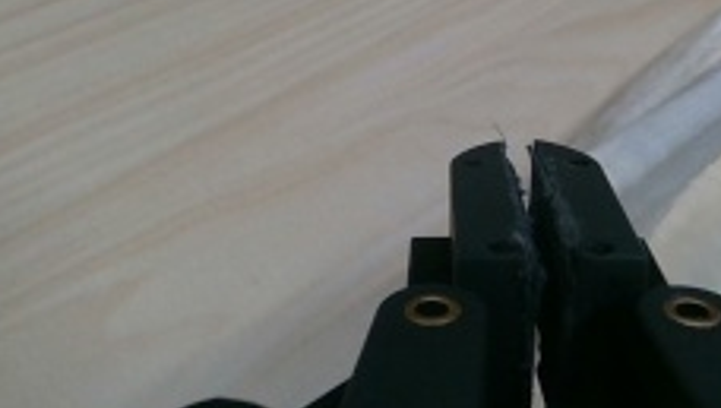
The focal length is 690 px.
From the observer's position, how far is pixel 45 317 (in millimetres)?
178

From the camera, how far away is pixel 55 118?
0.694 ft

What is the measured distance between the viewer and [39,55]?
226 mm

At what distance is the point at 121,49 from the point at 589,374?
0.191 metres

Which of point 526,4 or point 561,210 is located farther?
point 526,4

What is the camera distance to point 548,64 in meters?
0.212

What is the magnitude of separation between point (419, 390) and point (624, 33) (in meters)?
0.192

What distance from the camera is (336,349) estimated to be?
16.8 centimetres

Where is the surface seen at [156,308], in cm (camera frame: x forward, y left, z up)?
(17.7, 4.8, -2.5)

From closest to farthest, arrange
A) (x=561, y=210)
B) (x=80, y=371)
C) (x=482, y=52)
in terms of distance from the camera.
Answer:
(x=561, y=210) → (x=80, y=371) → (x=482, y=52)

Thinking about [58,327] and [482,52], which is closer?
[58,327]

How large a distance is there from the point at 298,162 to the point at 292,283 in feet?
0.122

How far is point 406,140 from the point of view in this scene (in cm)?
20.0

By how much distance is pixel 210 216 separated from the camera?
0.623 feet

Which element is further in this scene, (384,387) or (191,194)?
(191,194)

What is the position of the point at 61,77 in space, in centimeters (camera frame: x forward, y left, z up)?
(22.1, 8.9, 3.9)

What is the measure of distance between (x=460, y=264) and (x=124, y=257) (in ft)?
0.417

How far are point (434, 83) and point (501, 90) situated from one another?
2.1 cm

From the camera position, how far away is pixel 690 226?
0.178 meters

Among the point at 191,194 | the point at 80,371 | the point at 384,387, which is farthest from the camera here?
the point at 191,194

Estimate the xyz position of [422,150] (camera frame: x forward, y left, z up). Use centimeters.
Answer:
(19.8, -1.8, 1.6)

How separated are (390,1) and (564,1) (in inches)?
2.39

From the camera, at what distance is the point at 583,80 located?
0.684 feet
